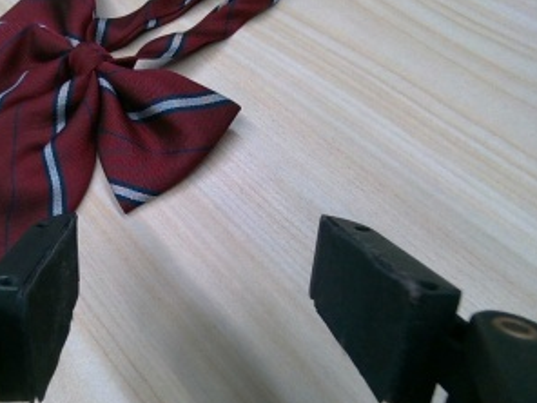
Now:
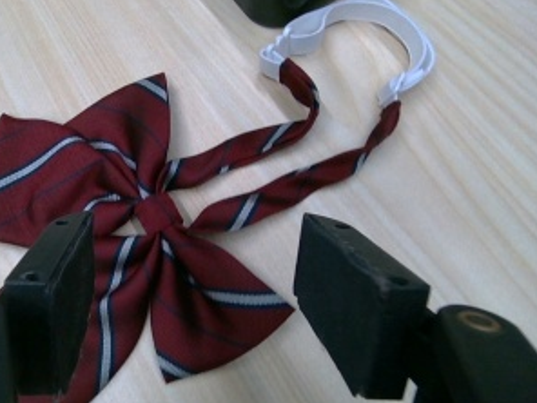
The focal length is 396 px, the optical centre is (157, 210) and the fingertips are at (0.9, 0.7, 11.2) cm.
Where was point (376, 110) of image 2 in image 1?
out of view
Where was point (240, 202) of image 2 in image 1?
[170, 38]
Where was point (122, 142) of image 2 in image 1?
[49, 20]
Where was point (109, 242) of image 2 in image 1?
[45, 95]
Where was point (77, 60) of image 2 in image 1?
out of view
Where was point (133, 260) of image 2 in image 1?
[73, 105]
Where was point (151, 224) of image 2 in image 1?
[86, 65]
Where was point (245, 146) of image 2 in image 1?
[167, 3]
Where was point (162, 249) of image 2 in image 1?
[100, 86]
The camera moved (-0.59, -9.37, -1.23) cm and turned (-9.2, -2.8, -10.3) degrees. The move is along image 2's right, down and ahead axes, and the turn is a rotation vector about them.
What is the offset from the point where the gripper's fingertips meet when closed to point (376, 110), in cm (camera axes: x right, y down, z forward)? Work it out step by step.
In image 1: out of view, so can't triangulate
Depth ≈ 17.9 cm
Right of the camera = (x − centre x) × depth ÷ focal length = (376 − 157) × 17.9 ÷ 396 = 9.9 cm
Down from the camera = (y − centre y) × depth ÷ focal length = (110 − 210) × 17.9 ÷ 396 = -4.5 cm
Offset = (right, down, depth) − fingertips = (9.9, -4.5, 17.9) − (0.9, 0.7, 11.2) = (9.0, -5.2, 6.7) cm
If I closed now, would that point be between the fingertips? no
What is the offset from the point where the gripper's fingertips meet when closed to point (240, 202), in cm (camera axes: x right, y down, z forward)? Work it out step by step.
In image 1: (170, 38)
Lens distortion: small
With the camera's turn undone = (170, 38) rotated by (9.2, 2.8, 10.3) degrees = (231, -37)
Shift in y = -37 − 202 = -239 px
Pixels from centre = -37 − 210 = -247 px
Depth = (focal length × move down − pixels from centre × move ahead) ÷ shift = (396 × (-9.37) − (-247) × (-1.23)) ÷ (-239) = (-3710.52 − 303.81) ÷ (-239) = -4014.33 ÷ (-239) = 16.8 cm
Right of the camera = (x − centre x) × depth ÷ focal length = (240 − 157) × 16.8 ÷ 396 = 3.5 cm
Down from the camera = (y − centre y) × depth ÷ focal length = (202 − 210) × 16.8 ÷ 396 = -0.3 cm
Offset = (right, down, depth) − fingertips = (3.5, -0.3, 16.8) − (0.9, 0.7, 11.2) = (2.6, -1.0, 5.6) cm
If I closed now, would that point be between the fingertips? no
